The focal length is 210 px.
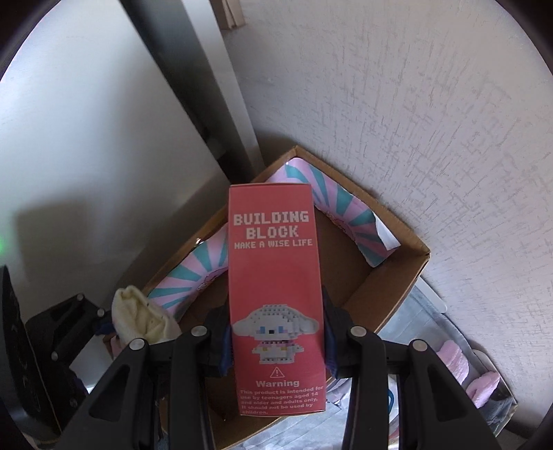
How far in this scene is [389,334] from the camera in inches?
7.46

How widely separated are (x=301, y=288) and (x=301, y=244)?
1.8 cm

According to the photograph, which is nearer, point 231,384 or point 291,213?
point 291,213

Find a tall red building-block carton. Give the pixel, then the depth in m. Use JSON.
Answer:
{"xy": [277, 294], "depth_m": 0.083}

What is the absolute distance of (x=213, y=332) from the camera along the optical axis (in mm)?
72

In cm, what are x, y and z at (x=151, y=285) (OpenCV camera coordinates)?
(-12.6, 5.1, 18.0)

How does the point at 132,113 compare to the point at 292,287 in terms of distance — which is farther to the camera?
the point at 132,113

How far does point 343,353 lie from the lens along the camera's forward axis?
0.065 metres

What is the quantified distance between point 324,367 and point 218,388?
195 mm

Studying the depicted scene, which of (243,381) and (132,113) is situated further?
(132,113)

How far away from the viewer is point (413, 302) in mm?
195

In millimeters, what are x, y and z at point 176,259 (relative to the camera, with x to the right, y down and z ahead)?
(-96, 24, 185)

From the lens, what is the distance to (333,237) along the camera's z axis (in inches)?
9.21

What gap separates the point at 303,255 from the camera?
0.088 m

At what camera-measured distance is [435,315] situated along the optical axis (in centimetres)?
18.3

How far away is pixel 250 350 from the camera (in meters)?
0.075

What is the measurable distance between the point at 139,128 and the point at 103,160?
0.041m

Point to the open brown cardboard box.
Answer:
[397,277]

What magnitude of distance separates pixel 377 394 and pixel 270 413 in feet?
0.173
